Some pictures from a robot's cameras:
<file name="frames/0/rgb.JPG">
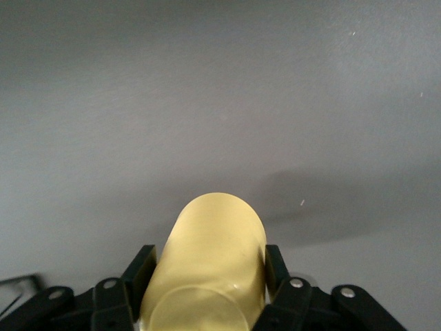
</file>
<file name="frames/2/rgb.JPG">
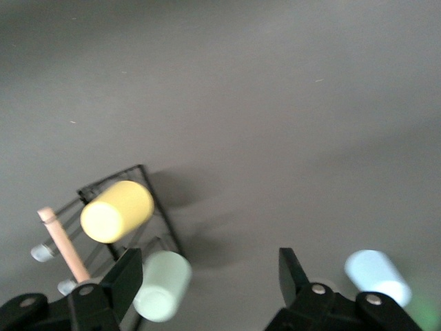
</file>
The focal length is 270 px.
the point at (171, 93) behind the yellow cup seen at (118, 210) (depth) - 11 cm
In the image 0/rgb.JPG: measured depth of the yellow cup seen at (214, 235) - 14 cm
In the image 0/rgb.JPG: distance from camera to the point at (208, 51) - 25 cm
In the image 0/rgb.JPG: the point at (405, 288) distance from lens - 28 cm
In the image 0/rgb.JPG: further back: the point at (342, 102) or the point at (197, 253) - The point at (342, 102)
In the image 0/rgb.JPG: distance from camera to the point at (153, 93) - 27 cm
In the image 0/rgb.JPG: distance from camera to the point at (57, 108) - 29 cm
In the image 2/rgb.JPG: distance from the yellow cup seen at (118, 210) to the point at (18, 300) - 26 cm
